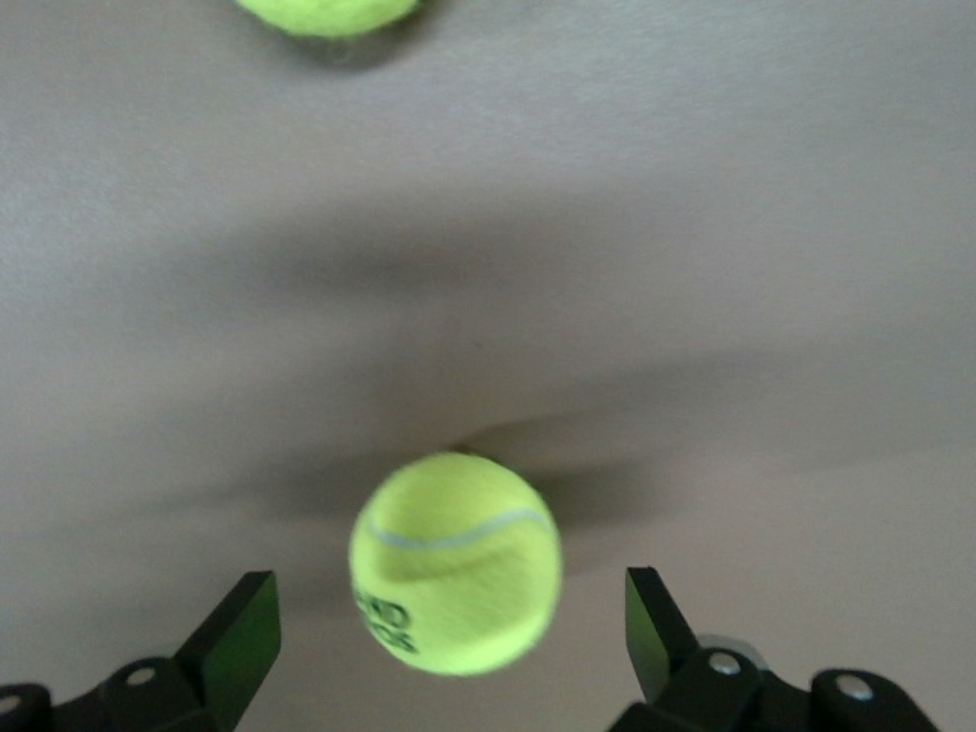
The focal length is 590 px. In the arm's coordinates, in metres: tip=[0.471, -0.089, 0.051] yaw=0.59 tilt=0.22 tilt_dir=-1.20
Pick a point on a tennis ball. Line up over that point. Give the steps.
Tennis ball: pixel (455, 555)
Spot straight below the gripper: (452, 583)
Offset right in the image ≈ 0.001 m
Offset up in the image ≈ 0.008 m
Image right, in the arm's axes = (cos(yaw), sin(yaw)) = (cos(0.59), sin(0.59)) = (0.831, 0.556)
Image up, in the arm's axes = (-sin(yaw), cos(yaw)) = (-0.556, 0.831)
Move = offset right × image right + offset up × image up = 0.001 × (0.831, 0.556) + 0.008 × (-0.556, 0.831) = (-0.004, 0.007) m
Target = tip + move = (0.471, -0.089) + (-0.004, 0.007) = (0.467, -0.082) m
Length of the move = √((-0.004)² + 0.007²) = 0.008 m
Lined up before moving (within 0.02 m)? 0.008 < 0.02, so yes
